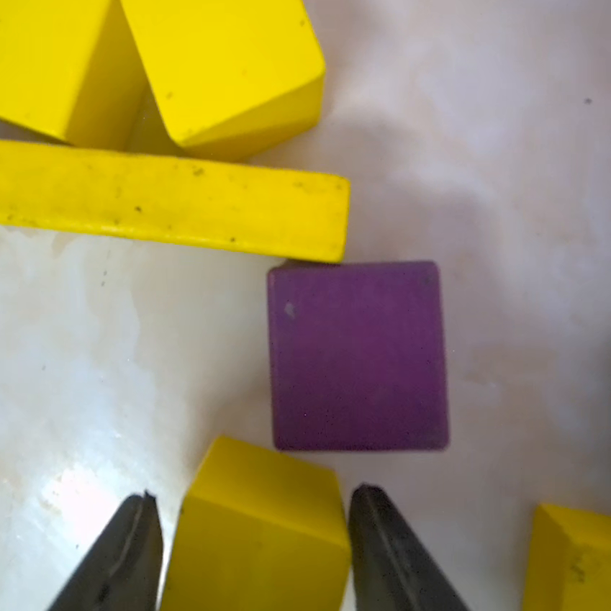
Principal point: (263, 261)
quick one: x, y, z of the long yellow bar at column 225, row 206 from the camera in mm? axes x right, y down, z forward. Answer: -5, -6, 85
